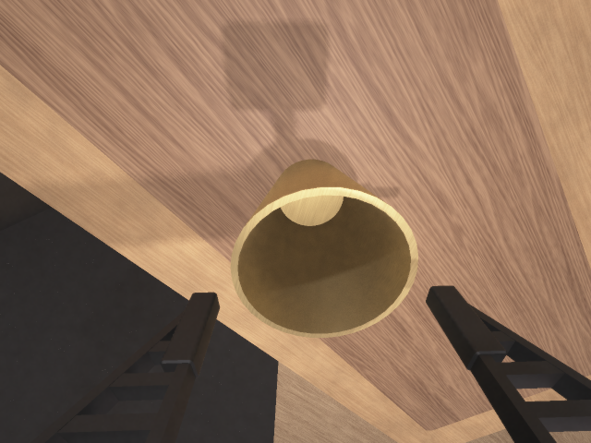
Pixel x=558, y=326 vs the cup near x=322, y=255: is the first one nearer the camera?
no
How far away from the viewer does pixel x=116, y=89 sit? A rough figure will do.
Estimated at 16 cm.
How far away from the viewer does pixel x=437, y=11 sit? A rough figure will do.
14 cm or so.
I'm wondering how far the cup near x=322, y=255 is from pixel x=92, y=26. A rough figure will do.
That's roughly 19 cm.
